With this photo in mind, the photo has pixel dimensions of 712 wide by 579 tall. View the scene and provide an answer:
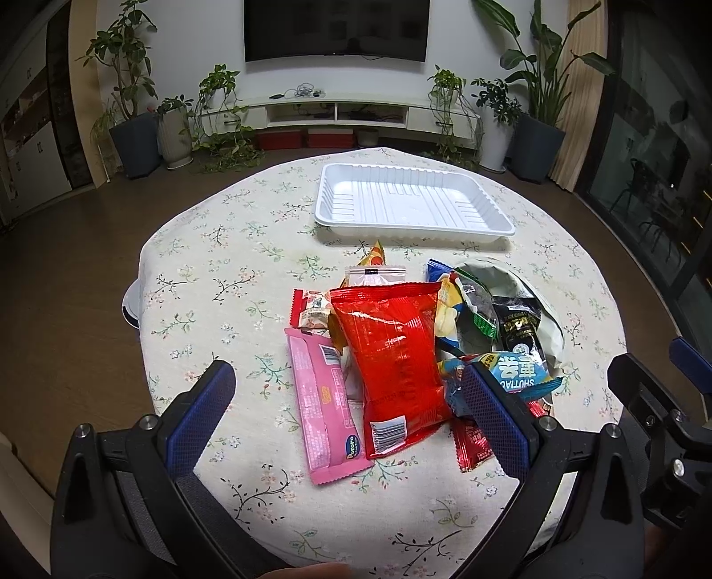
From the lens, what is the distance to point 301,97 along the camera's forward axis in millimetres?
1639

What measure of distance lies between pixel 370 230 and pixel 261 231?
15.0 cm

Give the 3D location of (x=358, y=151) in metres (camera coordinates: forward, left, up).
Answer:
(0.597, -0.028, 0.321)

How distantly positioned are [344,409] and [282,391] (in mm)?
55

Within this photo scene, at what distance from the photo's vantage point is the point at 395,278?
23.4 centimetres

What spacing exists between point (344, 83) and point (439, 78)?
723 mm

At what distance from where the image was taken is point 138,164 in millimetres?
1641

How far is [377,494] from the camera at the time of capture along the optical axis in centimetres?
15.2

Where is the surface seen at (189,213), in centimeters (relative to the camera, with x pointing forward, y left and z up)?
(41.6, 27.7, 13.0)

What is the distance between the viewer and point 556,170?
181.6 cm

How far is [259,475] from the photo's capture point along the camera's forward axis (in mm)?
158

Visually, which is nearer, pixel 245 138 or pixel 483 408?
pixel 483 408

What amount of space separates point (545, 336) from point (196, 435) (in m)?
0.290

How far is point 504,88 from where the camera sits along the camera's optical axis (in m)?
1.431

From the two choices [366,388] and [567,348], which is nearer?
[366,388]

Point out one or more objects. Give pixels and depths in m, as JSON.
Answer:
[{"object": "round floral table", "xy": [214, 276], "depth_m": 0.301}, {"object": "pink bar", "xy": [325, 401], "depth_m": 0.189}, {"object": "blue packet", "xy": [516, 374], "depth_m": 0.142}, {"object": "black packet", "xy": [519, 330], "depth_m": 0.216}, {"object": "empty white tray", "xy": [412, 201], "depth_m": 0.434}, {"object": "large red bag", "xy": [394, 361], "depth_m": 0.170}]

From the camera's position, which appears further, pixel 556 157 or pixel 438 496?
pixel 556 157

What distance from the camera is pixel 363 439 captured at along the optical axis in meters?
0.184
